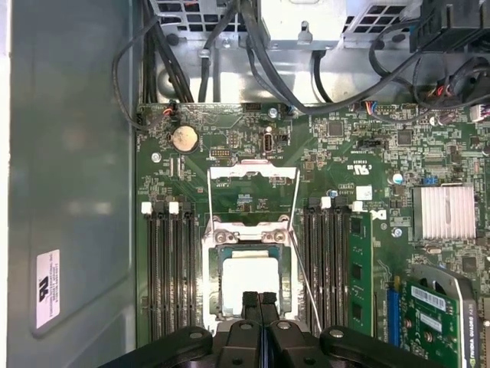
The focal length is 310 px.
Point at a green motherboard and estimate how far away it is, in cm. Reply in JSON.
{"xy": [337, 162], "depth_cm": 24.9}
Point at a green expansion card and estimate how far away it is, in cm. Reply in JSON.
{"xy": [437, 307], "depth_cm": 19.1}
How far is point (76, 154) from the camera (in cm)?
15.6
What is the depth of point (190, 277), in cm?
24.0
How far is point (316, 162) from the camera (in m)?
0.248
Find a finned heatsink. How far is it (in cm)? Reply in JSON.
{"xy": [442, 210], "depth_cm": 23.8}
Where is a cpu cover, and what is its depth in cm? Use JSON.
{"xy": [246, 234], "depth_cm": 23.7}
